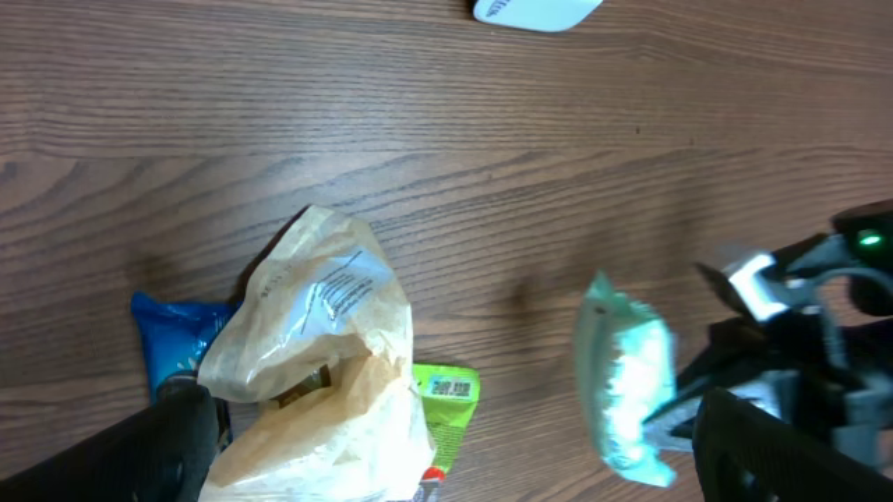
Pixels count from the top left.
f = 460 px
Input: How much left-right adjustment before the fingers are lined up with the teal wipes packet at (621, 335), in metres? Just the number. Positive means left.
Output: -0.101
Input: From this vantage point, how far off is the green packet at (448, 382), in metres? Just the number.
Output: 0.333
Input: how much further forward from fingertips to the teal wipes packet at (621, 335)
Answer in metres. Just the number.
Output: 0.143
